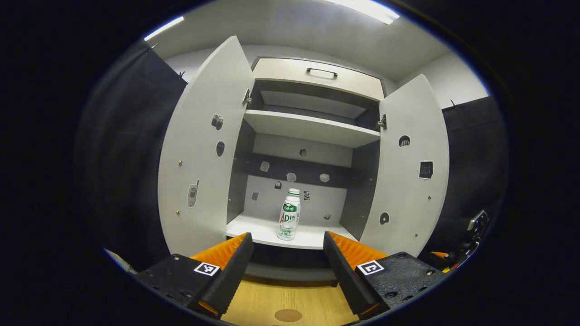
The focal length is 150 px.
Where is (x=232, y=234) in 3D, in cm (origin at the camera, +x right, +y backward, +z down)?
(-18.3, -39.4, 25.5)

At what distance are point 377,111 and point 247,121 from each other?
19.30 inches

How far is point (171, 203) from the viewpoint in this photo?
16.2 cm

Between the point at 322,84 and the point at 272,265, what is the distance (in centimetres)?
80.7

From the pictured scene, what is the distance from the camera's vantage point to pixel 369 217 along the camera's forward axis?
38.5 cm

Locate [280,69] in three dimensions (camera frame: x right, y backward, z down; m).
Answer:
(-0.033, -0.422, -0.400)

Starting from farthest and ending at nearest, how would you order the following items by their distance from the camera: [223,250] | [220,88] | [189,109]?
[220,88], [189,109], [223,250]

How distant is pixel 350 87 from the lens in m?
0.412

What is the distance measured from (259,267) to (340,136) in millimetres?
670

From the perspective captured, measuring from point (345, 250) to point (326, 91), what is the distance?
53.3 centimetres

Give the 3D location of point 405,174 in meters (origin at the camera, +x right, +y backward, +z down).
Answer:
(0.286, -0.273, 0.026)

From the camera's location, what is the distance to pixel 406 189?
0.853 feet

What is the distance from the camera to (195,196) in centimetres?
23.1

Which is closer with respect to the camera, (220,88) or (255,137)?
(220,88)

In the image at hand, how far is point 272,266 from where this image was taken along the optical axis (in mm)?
451

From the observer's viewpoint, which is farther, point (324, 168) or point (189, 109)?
point (324, 168)

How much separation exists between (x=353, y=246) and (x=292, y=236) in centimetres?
37.3

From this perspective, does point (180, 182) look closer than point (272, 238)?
Yes

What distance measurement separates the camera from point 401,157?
296 millimetres

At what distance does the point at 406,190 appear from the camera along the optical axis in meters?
0.256

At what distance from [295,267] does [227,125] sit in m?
0.649

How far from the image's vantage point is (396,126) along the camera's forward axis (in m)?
0.322

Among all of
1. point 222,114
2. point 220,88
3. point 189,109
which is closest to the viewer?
point 189,109
